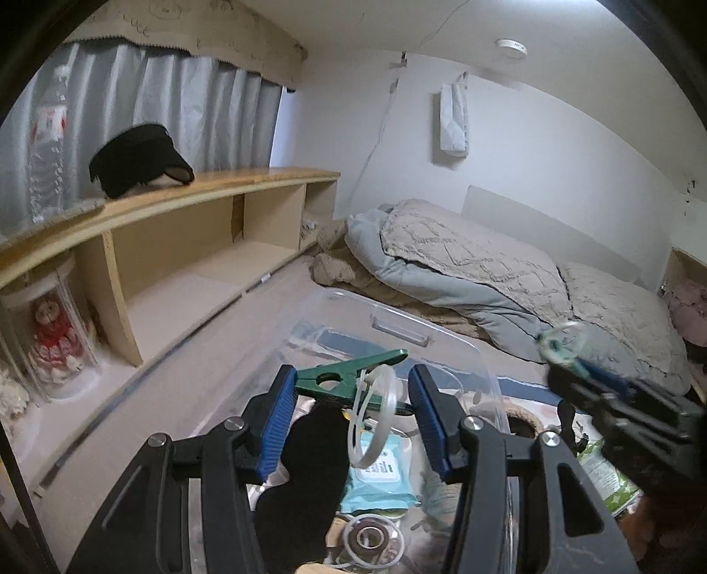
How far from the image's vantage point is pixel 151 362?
39.3 cm

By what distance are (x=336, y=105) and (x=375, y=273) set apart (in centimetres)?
84.0

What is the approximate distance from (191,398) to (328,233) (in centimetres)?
69.9

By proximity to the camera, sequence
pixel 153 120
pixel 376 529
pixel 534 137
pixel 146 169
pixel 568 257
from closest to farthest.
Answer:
1. pixel 376 529
2. pixel 146 169
3. pixel 153 120
4. pixel 534 137
5. pixel 568 257

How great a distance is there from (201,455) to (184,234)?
2.683ft

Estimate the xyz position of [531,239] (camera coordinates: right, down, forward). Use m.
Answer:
(0.810, -0.282, 1.001)

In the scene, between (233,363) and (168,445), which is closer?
(168,445)

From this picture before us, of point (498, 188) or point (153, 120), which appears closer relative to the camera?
point (153, 120)

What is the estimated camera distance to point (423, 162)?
1011 millimetres

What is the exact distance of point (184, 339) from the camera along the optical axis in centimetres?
49.9

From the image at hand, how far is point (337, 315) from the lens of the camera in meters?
0.390

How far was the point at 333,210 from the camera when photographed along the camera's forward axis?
47.57 inches

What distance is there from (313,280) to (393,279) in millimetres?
255

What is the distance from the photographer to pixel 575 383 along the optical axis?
0.114m

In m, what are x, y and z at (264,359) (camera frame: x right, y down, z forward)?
(-0.163, 0.108, 0.487)

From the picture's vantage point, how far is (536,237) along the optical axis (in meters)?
0.990

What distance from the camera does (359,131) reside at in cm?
101.2
